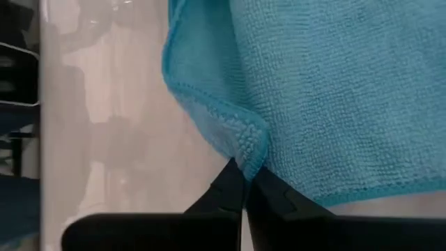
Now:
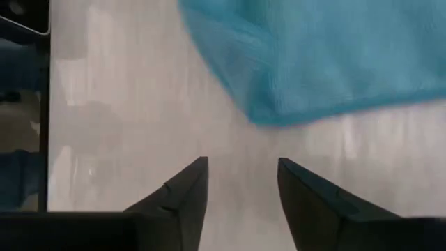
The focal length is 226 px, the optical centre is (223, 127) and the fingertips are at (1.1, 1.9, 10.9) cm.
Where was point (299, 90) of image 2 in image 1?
[306, 172]
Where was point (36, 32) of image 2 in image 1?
[27, 105]
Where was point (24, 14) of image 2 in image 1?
[14, 92]
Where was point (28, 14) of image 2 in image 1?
[19, 91]
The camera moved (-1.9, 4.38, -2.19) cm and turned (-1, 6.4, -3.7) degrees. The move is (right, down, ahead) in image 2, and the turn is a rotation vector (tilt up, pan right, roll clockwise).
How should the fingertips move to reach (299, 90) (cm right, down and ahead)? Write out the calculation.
Match in image 1: (306, 172)
Lens distortion: small
Corrected for the turn = (306, 172) rotated by (1, -6.4, 3.7) degrees = (275, 171)
Disparity in y = 171 − 90 = 81 px
Pixels from centre = 171 − 127 = 44 px
Depth = (focal length × move down − pixels from centre × move ahead) ÷ disparity = (226 × 4.38 − 44 × (-2.19)) ÷ 81 = (989.88 − (-96.36)) ÷ 81 = 1086.24 ÷ 81 = 13.4 cm
Right of the camera = (x − centre x) × depth ÷ focal length = (299 − 223) × 13.4 ÷ 226 = 4.5 cm
Down from the camera = (y − centre y) × depth ÷ focal length = (90 − 127) × 13.4 ÷ 226 = -2.2 cm
Offset = (right, down, depth) − fingertips = (4.5, -2.2, 13.4) − (1.1, 1.9, 10.9) = (3.4, -4.1, 2.5) cm
Between the fingers? no
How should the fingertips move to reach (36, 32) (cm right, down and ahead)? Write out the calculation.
Match in image 1: (27, 105)
Lens distortion: small
Corrected for the turn = (27, 105) rotated by (1, -6.4, 3.7) degrees = (-21, 83)
Disparity in x = -21 − 36 = -57 px
Pixels from centre = -21 − 223 = -244 px
Depth = (focal length × move right − pixels from centre × move ahead) ÷ disparity = (226 × (-1.9) − (-244) × (-2.19)) ÷ (-57) = (-429.4 − 534.36) ÷ (-57) = -963.76 ÷ (-57) = 16.9 cm
Right of the camera ≈ -14.2 cm
Down from the camera ≈ -7.2 cm
Offset = (right, down, depth) − fingertips = (-14.2, -7.2, 16.9) − (1.1, 1.9, 10.9) = (-15.3, -9.1, 6.0) cm
Between the fingers? no
